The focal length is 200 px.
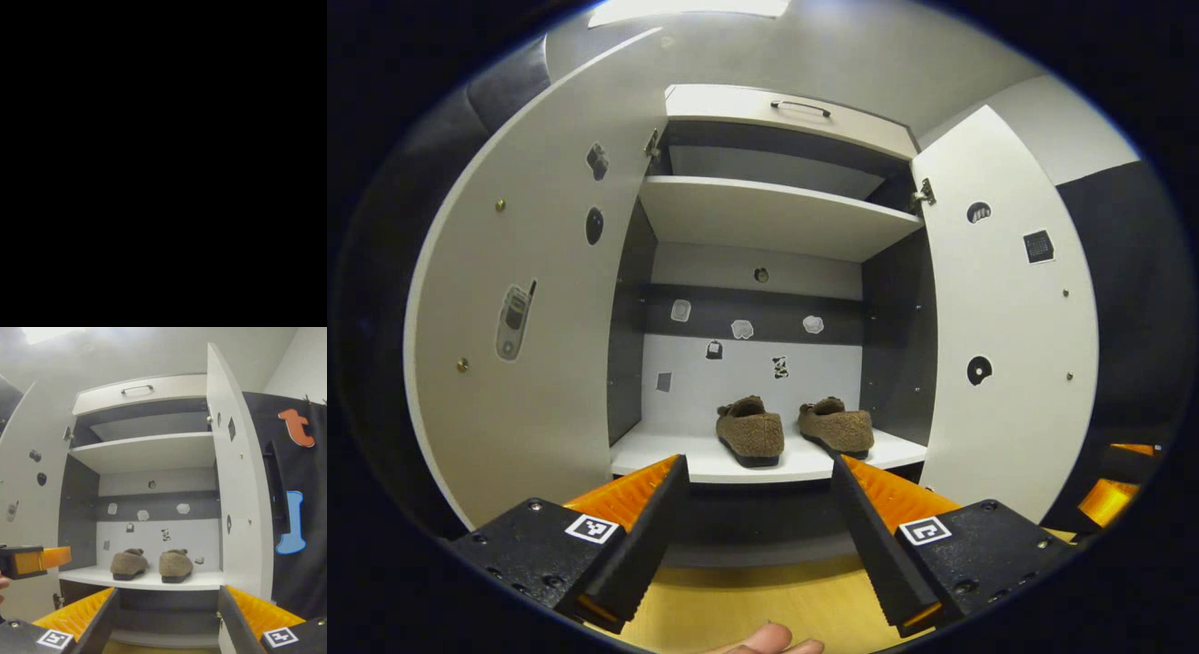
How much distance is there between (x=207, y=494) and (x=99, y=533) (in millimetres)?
471

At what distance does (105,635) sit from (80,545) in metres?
0.607

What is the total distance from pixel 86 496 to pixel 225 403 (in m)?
0.602

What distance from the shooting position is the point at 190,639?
14.43 inches

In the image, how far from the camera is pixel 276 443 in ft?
2.724

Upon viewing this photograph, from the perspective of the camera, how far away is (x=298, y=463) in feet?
2.577

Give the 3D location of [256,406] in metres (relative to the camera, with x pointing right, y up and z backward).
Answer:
(0.505, 0.547, -0.908)

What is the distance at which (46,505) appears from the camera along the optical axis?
469mm

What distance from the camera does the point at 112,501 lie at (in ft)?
2.586

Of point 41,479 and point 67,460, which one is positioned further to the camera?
point 67,460

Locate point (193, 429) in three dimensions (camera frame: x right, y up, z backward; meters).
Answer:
(0.121, 0.292, -0.776)

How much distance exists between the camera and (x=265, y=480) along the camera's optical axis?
20.2 centimetres

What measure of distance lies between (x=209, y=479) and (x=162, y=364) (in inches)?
69.08

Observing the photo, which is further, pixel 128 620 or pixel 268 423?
pixel 268 423

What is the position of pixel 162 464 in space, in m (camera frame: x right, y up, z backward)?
(-0.001, 0.114, -0.750)

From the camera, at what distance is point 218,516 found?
700mm

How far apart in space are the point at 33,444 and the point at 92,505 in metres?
0.392

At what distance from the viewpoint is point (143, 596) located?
645 millimetres

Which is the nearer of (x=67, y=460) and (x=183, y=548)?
(x=67, y=460)

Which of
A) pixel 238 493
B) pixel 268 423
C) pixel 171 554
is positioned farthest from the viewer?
pixel 268 423

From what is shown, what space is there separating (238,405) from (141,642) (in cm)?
61.4

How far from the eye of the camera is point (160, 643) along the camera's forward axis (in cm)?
34.8

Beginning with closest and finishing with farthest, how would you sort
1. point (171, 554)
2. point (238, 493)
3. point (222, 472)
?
point (238, 493)
point (222, 472)
point (171, 554)
